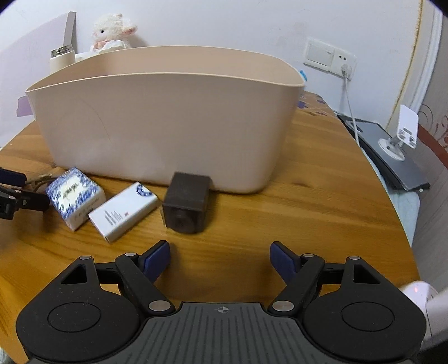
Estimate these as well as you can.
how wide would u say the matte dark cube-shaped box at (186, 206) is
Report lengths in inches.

1.3 in

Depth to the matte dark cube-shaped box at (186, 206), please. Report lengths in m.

0.155 m

